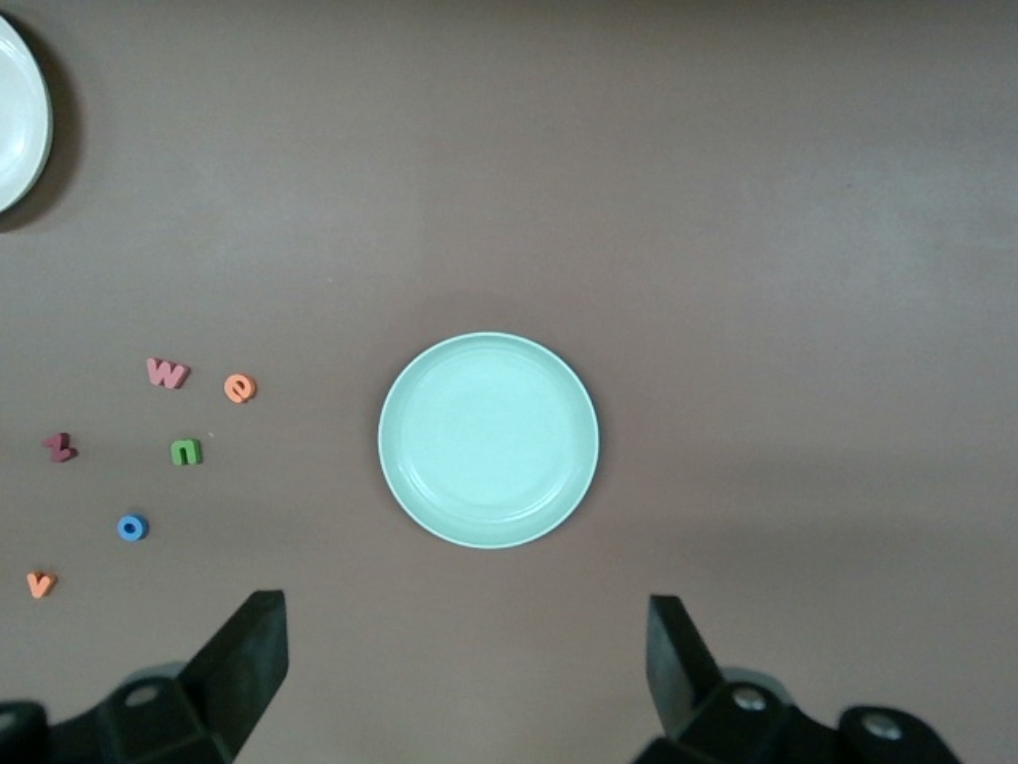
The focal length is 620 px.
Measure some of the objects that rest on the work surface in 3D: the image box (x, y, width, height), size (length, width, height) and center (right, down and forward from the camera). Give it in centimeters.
turquoise plate: [379, 333, 219, 216]; [19.3, 19.3, 1.7]; [-1.9, 5.5, 56.8] cm

